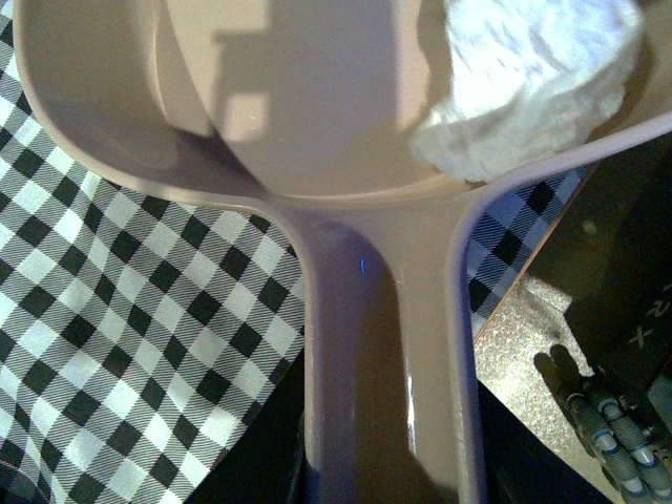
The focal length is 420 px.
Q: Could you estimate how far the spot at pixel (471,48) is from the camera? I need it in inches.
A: 5.5 inches
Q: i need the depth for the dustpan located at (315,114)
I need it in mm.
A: 161 millimeters
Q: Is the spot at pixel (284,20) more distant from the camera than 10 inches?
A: no
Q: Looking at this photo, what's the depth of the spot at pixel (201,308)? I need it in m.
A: 0.155 meters
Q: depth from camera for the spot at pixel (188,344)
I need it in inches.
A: 6.1 inches
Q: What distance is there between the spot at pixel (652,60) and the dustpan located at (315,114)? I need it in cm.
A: 10.6 centimeters
